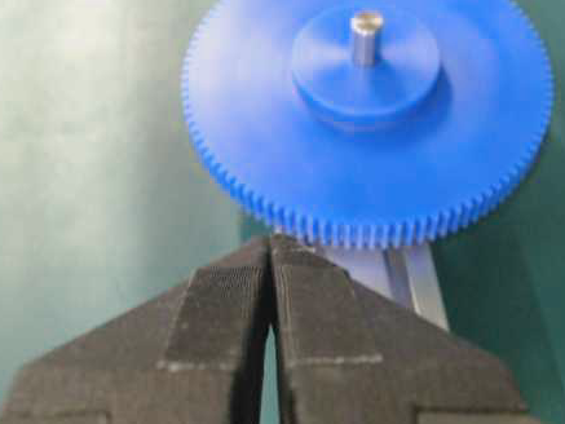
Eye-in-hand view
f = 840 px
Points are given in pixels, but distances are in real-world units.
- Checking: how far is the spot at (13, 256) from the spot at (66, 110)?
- Approx. 8.2 cm
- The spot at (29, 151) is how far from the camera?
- Approx. 39.6 cm
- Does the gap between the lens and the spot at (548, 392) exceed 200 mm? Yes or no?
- Yes
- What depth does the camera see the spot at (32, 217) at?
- Approx. 37.6 cm
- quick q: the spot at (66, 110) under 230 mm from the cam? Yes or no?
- No
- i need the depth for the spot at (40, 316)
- Approx. 34.9 cm
